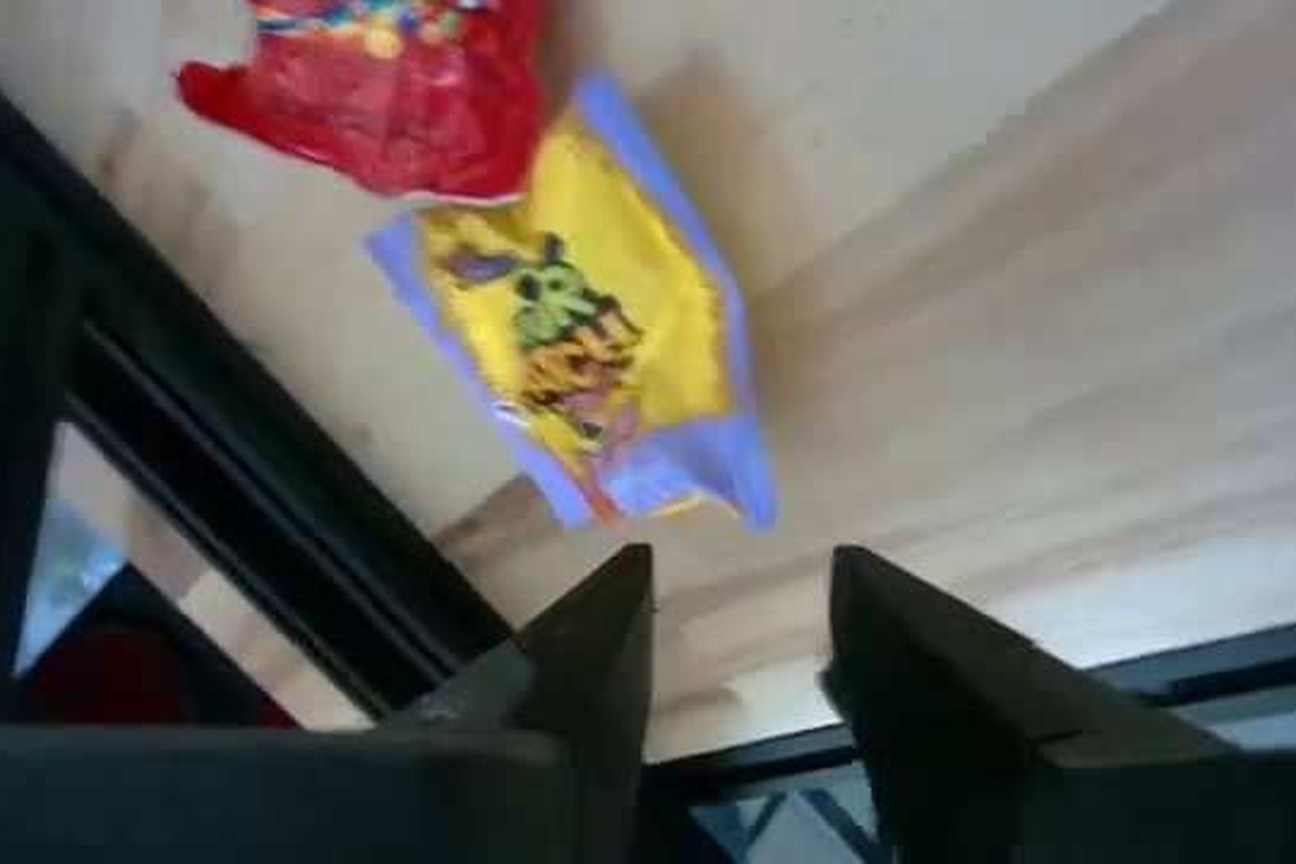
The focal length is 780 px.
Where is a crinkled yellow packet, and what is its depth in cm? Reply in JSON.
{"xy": [570, 289], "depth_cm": 14.8}
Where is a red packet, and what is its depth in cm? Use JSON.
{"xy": [387, 87], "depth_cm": 13.4}
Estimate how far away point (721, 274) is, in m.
0.136
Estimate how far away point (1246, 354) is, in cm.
11.1
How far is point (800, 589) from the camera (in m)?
0.178
